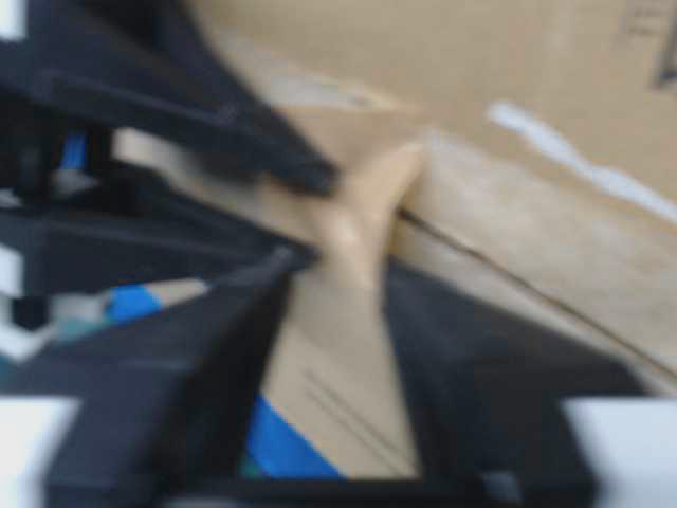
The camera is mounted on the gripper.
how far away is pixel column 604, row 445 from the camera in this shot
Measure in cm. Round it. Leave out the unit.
6
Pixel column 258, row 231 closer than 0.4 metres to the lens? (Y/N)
Y.
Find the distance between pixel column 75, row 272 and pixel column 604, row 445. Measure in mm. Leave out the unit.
117
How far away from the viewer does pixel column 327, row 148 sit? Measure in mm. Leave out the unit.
160
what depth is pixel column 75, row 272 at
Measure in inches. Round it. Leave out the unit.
6
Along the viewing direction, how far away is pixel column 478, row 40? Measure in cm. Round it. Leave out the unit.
13
